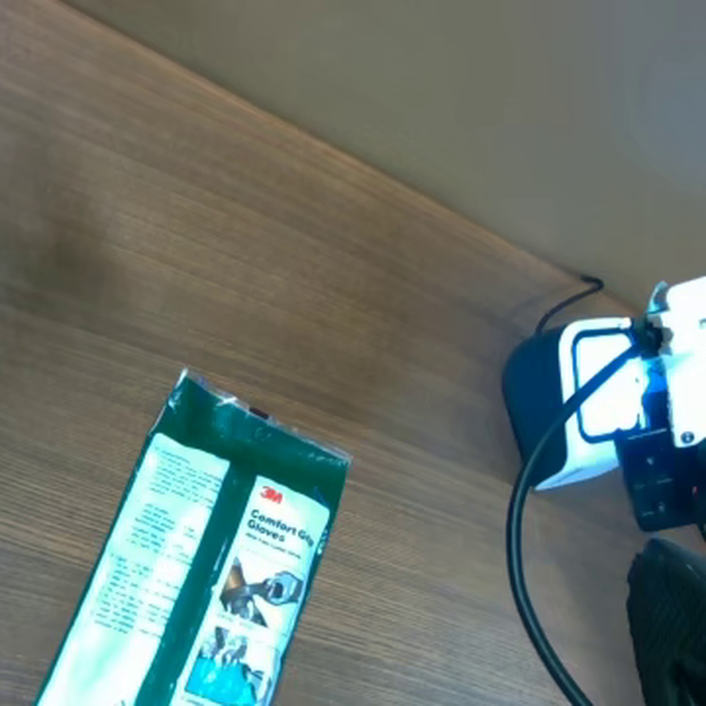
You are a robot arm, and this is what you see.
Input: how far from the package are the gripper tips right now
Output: 31.6 centimetres
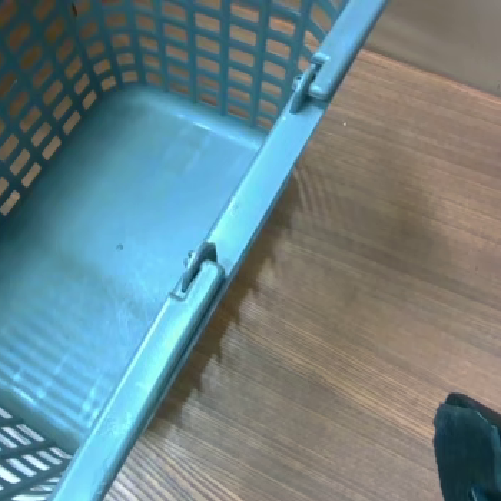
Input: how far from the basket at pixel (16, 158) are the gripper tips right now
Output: 41.3 centimetres
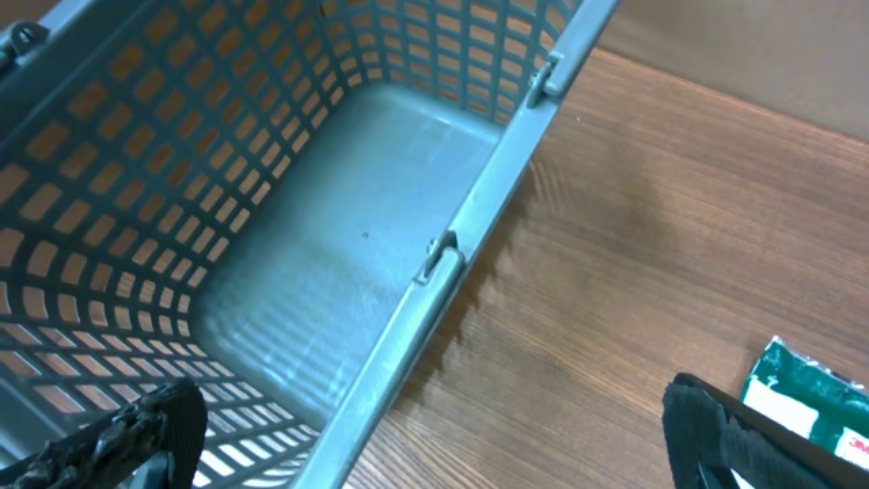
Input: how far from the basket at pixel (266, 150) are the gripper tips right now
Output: 41.4 centimetres
